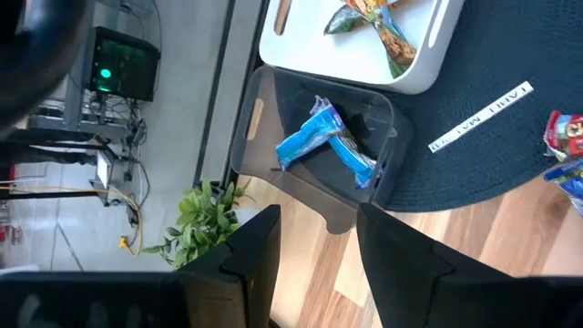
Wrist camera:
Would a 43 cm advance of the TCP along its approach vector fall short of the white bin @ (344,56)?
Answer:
No
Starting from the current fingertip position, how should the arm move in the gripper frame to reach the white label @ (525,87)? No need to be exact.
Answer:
19 cm right, then 3 cm up, then 17 cm forward
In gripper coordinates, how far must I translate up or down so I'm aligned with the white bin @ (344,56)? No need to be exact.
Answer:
6 cm up
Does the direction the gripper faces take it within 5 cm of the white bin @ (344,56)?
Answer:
No
